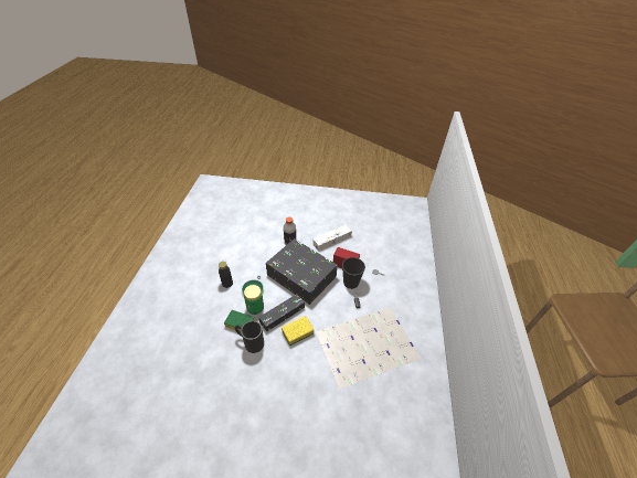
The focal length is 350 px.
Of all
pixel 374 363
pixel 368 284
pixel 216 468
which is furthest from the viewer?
pixel 368 284

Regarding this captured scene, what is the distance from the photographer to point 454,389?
3.551 feet

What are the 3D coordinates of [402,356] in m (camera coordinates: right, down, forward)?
(0.280, 0.394, 1.183)

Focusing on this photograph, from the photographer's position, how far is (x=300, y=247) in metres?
1.405

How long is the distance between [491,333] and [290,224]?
2.734 ft

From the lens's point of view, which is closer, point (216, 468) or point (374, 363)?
point (216, 468)

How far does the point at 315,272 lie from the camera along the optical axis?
1321 millimetres

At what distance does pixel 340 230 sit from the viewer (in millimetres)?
1537

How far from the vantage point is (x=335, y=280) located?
139.2 cm

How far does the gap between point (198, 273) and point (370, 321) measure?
705 millimetres

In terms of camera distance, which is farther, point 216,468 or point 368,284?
point 368,284

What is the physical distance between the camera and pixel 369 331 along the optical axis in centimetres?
124.2

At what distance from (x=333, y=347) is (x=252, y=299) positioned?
32.4cm

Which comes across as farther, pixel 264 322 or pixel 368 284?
pixel 368 284

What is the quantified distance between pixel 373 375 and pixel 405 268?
0.481 meters

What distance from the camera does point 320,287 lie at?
131.9 centimetres

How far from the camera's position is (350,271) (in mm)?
1385

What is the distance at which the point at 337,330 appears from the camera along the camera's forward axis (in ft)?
4.070

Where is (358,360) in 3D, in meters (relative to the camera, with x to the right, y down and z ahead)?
(0.131, 0.405, 1.167)

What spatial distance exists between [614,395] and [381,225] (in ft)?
5.518

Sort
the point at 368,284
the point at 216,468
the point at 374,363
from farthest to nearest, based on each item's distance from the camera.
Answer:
the point at 368,284
the point at 374,363
the point at 216,468

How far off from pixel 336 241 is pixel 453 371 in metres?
0.670

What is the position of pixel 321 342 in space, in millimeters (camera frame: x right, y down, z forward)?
(11, 359, 1206)
